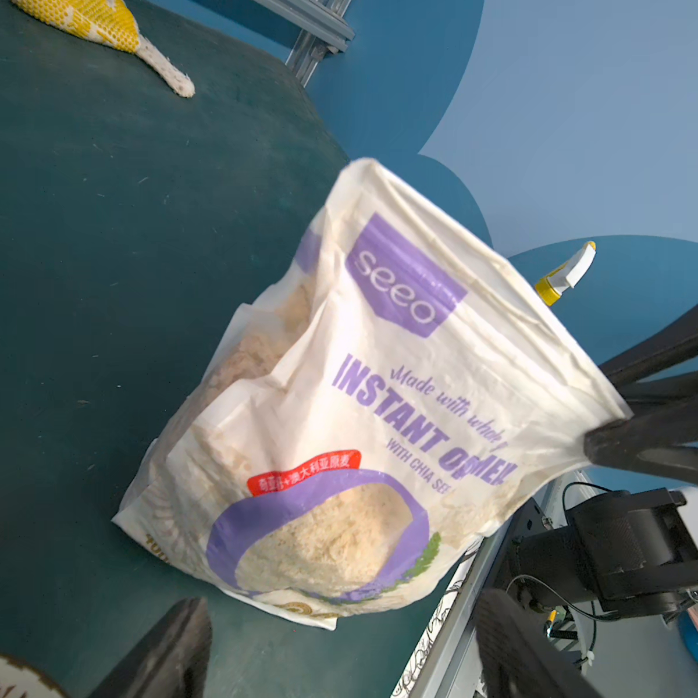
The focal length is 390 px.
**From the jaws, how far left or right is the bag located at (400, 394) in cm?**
1.5 cm right

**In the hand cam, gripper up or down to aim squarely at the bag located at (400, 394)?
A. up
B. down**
A. up

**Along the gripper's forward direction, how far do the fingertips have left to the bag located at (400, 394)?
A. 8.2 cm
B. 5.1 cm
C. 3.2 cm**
C. 3.2 cm

